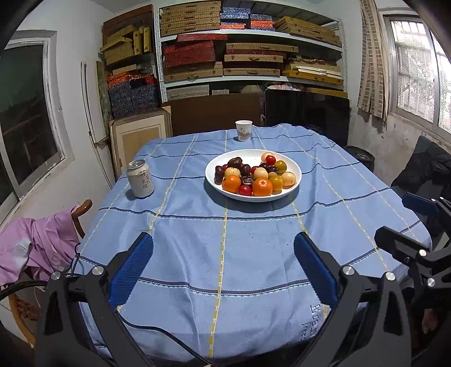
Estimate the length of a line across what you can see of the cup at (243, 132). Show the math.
Real size ≈ 9.1 cm
Edge pixels: (243, 120), (243, 141)
Size in the image = 141 - 120 = 21 px
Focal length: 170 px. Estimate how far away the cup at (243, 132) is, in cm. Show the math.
Distance from the camera = focal length * real size / size in the image = 170 * 9.1 / 21 = 73.7 cm
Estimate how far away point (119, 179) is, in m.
0.520
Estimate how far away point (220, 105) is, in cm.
144.0
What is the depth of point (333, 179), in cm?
44.3
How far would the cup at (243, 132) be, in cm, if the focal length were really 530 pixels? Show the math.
Distance from the camera = focal length * real size / size in the image = 530 * 9.1 / 21 = 229.7 cm
